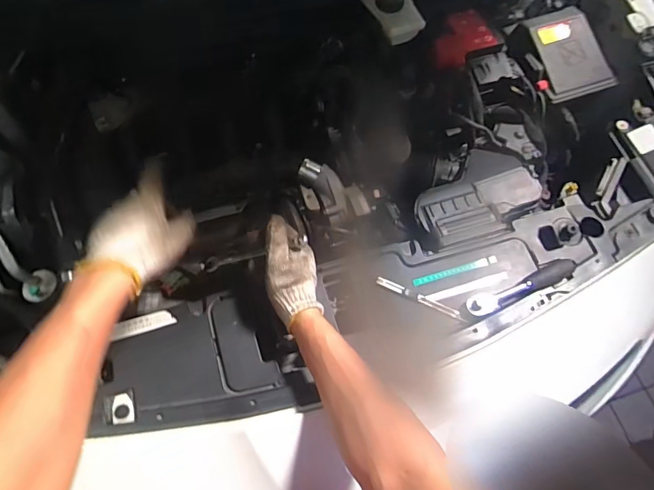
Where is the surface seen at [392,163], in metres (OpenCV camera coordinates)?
(0.116, -0.145, 0.771)

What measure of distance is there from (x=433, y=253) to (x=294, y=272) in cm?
24.6

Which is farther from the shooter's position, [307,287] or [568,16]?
[568,16]

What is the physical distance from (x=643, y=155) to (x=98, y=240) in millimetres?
843

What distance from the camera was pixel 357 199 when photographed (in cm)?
74.9

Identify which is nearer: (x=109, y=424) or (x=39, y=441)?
(x=39, y=441)

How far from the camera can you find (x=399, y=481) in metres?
0.429

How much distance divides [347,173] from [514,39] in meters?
0.412

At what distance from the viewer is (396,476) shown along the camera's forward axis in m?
0.433

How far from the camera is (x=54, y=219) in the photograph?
2.314 ft

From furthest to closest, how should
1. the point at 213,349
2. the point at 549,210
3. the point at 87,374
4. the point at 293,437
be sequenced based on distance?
the point at 549,210
the point at 213,349
the point at 293,437
the point at 87,374

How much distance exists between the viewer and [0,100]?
80.6 centimetres

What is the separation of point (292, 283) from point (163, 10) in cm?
53.3

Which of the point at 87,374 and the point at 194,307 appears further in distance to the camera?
the point at 194,307

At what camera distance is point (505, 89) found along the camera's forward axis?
2.822 ft

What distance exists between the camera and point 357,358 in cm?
54.1

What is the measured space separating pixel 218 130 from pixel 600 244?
0.668m

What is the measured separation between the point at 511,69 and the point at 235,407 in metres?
0.759

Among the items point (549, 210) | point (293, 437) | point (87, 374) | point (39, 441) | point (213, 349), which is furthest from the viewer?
point (549, 210)

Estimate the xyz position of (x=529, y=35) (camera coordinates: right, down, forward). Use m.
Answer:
(0.382, -0.396, 0.822)

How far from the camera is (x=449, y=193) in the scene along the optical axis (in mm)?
749

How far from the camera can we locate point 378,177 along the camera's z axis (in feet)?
2.544

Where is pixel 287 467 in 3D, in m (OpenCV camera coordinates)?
(-0.051, 0.284, 0.555)
